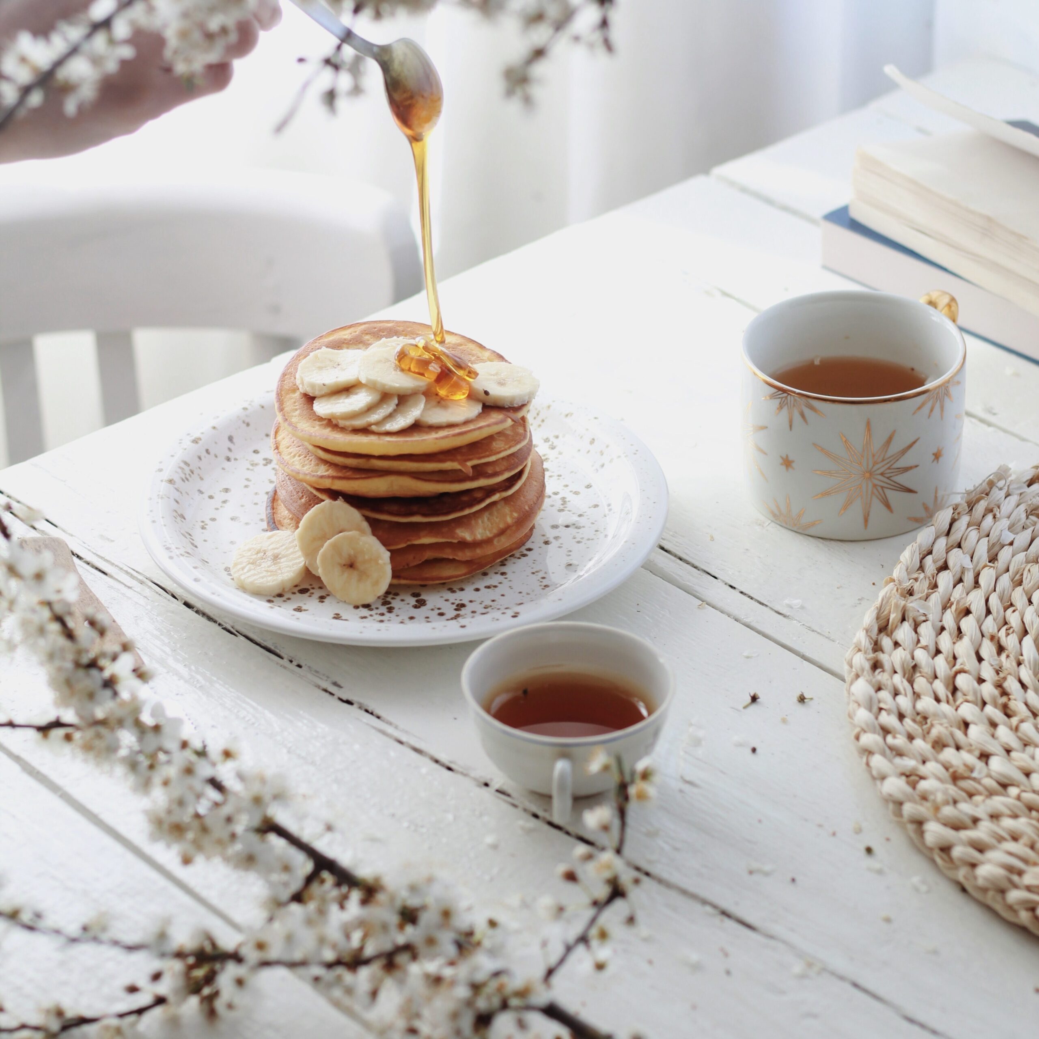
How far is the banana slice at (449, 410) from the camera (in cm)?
105.5
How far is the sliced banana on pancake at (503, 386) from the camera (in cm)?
107.3
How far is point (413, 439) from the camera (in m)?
1.05
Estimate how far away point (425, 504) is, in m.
1.06
